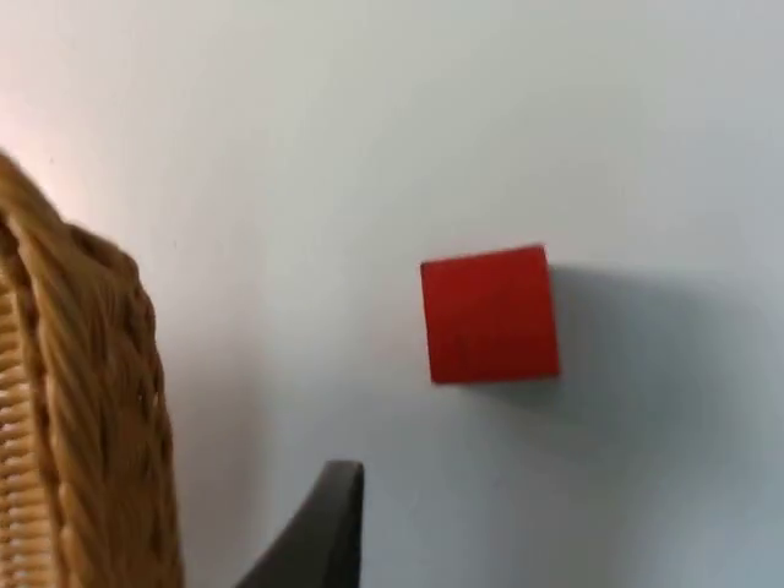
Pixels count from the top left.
I'd like to know the width of the red cube.
=> 1.9 in
I'd like to know the distance between the red cube near (490, 314) and the woven wicker basket near (74, 417).
=> Looks like 6.0 in.
Report the depth value at the red cube.
=> The depth is 11.2 in.
